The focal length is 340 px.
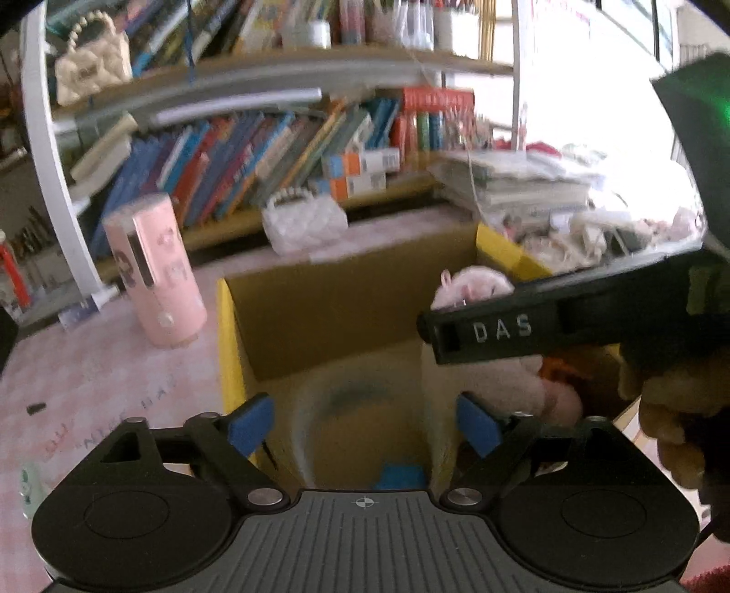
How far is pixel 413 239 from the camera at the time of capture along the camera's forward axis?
0.289 meters

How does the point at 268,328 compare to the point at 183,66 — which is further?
the point at 183,66

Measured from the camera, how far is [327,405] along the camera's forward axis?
297 millimetres

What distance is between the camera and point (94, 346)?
36.4cm

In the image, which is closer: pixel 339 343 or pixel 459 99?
pixel 339 343

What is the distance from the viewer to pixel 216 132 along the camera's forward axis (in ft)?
1.623

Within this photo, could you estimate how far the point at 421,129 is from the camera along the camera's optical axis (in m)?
0.707

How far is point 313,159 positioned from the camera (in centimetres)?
60.2

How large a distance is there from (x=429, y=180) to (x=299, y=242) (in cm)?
34.9

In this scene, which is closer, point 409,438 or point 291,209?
point 409,438

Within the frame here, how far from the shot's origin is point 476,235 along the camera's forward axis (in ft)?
1.022

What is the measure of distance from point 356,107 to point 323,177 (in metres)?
0.168

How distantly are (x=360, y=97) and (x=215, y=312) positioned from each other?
21.10 inches

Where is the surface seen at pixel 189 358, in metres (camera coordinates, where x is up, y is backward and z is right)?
(-0.050, -0.347, -0.200)

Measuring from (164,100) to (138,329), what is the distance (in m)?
0.423

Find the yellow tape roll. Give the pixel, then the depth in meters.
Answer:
[365, 410], 0.291 meters

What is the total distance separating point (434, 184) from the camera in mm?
685

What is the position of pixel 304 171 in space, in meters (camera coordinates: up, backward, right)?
(0.275, -0.607, -0.120)
